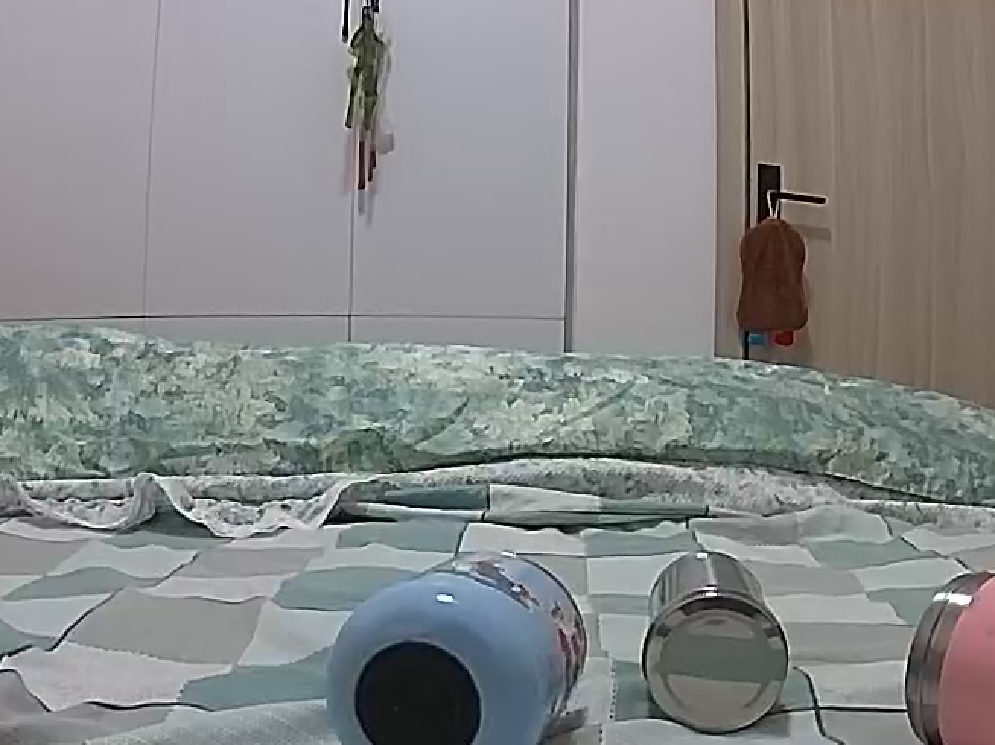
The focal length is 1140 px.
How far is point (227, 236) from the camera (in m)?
2.201
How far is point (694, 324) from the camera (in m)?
2.254
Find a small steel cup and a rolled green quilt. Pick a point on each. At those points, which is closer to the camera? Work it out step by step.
Small steel cup: pixel (712, 662), depth ≈ 48.1 cm
Rolled green quilt: pixel (314, 423), depth ≈ 110.4 cm
Depths: 48.1 < 110.4
Closer: small steel cup
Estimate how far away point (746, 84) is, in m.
2.194
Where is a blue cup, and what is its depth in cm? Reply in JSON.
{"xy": [451, 681], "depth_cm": 38.7}
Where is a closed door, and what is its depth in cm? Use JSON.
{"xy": [915, 88], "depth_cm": 220.5}
